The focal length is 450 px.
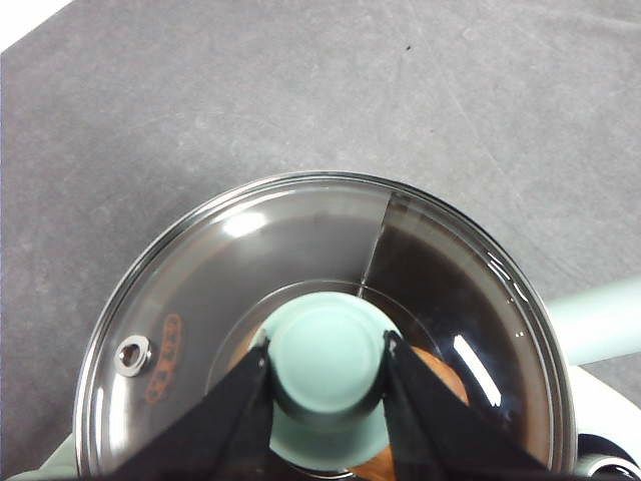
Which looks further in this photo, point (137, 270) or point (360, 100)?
point (360, 100)

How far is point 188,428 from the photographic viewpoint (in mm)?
79

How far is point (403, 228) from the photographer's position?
0.178m

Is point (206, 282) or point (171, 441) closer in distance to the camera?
point (171, 441)

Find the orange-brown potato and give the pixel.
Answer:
[441,376]

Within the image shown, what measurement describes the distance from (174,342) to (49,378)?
0.184 meters

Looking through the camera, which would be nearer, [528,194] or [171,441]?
[171,441]

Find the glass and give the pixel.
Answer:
(301, 242)

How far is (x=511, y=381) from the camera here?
0.167m

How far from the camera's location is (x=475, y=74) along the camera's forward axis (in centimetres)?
38.8

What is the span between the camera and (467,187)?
34.4 centimetres

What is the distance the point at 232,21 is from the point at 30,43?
7.08 inches

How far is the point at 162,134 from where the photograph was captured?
0.362 metres

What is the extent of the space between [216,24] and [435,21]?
0.197 meters

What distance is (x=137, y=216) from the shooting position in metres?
0.333

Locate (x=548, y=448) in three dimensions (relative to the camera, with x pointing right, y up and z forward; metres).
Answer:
(0.073, -0.069, 0.151)

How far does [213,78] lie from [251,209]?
0.254 metres

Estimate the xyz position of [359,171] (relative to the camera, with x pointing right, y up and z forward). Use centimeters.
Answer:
(2.4, 5.3, 34.9)

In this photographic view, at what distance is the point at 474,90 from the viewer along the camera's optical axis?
0.381 m
